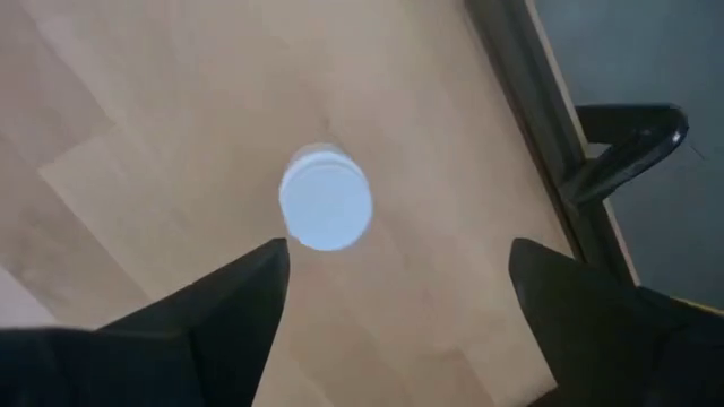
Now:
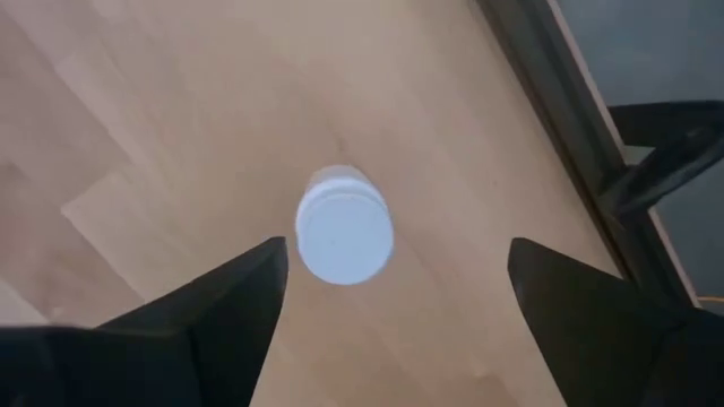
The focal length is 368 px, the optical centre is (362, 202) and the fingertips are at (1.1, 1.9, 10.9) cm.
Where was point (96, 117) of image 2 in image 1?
[80, 79]
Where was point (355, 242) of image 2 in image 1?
[336, 210]
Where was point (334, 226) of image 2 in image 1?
[317, 195]
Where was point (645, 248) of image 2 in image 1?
[598, 235]
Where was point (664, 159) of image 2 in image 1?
[619, 155]
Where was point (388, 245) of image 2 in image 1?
[366, 216]
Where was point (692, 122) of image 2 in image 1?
[644, 123]
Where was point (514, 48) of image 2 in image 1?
[495, 50]
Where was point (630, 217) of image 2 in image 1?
[587, 206]
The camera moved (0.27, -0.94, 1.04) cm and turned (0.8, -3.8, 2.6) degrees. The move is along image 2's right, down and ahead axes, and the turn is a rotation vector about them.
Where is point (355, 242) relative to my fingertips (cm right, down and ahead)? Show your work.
Same point in image 1: (336, 210)
Lens distortion: small
With the camera's turn undone = (336, 210) rotated by (-0.8, 3.8, -2.6) degrees = (361, 216)
Disparity in y = 216 − 242 = -26 px
Pixels from centre = 216 − 202 = 14 px
Depth = (focal length × move down − pixels from centre × move ahead) ÷ disparity = (368 × (-0.94) − 14 × 1.04) ÷ (-26) = (-345.92 − 14.56) ÷ (-26) = -360.48 ÷ (-26) = 13.9 cm
Right of the camera = (x − centre x) × depth ÷ focal length = (355 − 362) × 13.9 ÷ 368 = -0.3 cm
Down from the camera = (y − centre y) × depth ÷ focal length = (242 − 202) × 13.9 ÷ 368 = 1.5 cm
Offset = (right, down, depth) − fingertips = (-0.3, 1.5, 13.9) − (1.1, 1.9, 10.9) = (-1.4, -0.4, 3.0) cm
Between the fingers? no
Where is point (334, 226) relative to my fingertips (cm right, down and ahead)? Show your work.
Same point in image 1: (317, 195)
Lens distortion: small
With the camera's turn undone = (317, 195) rotated by (-0.8, 3.8, -2.6) degrees = (341, 202)
Disparity in y = 202 − 226 = -24 px
Pixels from centre = 202 − 202 = 0 px
Depth = (focal length × move down − pixels from centre × move ahead) ÷ disparity = (368 × (-0.94) − 0 × 1.04) ÷ (-24) = (-345.92 − 0) ÷ (-24) = -345.92 ÷ (-24) = 14.4 cm
Right of the camera = (x − centre x) × depth ÷ focal length = (334 − 362) × 14.4 ÷ 368 = -1.1 cm
Down from the camera = (y − centre y) × depth ÷ focal length = (226 − 202) × 14.4 ÷ 368 = 0.9 cm
Offset = (right, down, depth) − fingertips = (-1.1, 0.9, 14.4) − (1.1, 1.9, 10.9) = (-2.2, -1.0, 3.5) cm
Between the fingers? no
